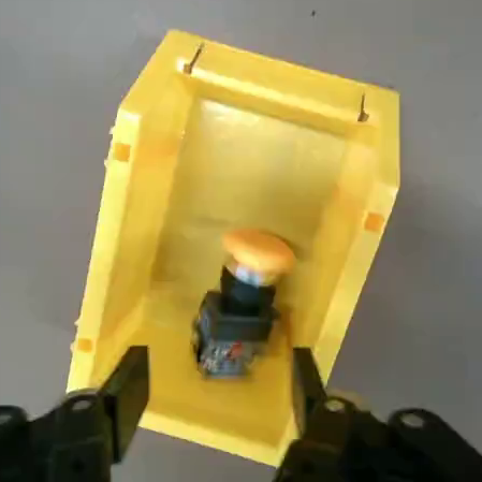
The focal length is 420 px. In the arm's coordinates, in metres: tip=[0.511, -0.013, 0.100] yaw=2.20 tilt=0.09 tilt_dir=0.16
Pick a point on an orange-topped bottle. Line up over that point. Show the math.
Orange-topped bottle: pixel (244, 294)
Spot straight below the gripper: (235, 298)
Error right in the picture ≈ 0.005 m
Error up in the picture ≈ 0.001 m
Picture right, in the arm's axes = (cos(yaw), sin(yaw)) = (cos(2.20), sin(2.20)) = (-0.589, 0.808)
Picture up, in the arm's axes = (-sin(yaw), cos(yaw)) = (-0.808, -0.589)
Move = error right · picture right + error up · picture up = 0.005 · (-0.589, 0.808) + 0.001 · (-0.808, -0.589) = (-0.004, 0.003) m
Target = tip + move = (0.511, -0.013) + (-0.004, 0.003) = (0.507, -0.010) m
Length of the move = √((-0.004)² + 0.003²) = 0.005 m
Lined up already (within 0.02 m)? 0.005 < 0.02, so yes
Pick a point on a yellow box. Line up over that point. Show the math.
Yellow box: pixel (151, 160)
Spot straight below the gripper: (235, 298)
Error right in the picture ≈ -0.037 m
Error up in the picture ≈ 0.074 m
Picture right, in the arm's axes = (cos(yaw), sin(yaw)) = (cos(2.20), sin(2.20)) = (-0.589, 0.808)
Picture up, in the arm's axes = (-sin(yaw), cos(yaw)) = (-0.808, -0.589)
Move = error right · picture right + error up · picture up = -0.037 · (-0.589, 0.808) + 0.074 · (-0.808, -0.589) = (-0.038, -0.073) m
Target = tip + move = (0.511, -0.013) + (-0.038, -0.073) = (0.473, -0.086) m
Length of the move = √((-0.038)² + (-0.073)²) = 0.082 m
Lined up already (within 0.02 m)? 0.082 ≥ 0.02, so no
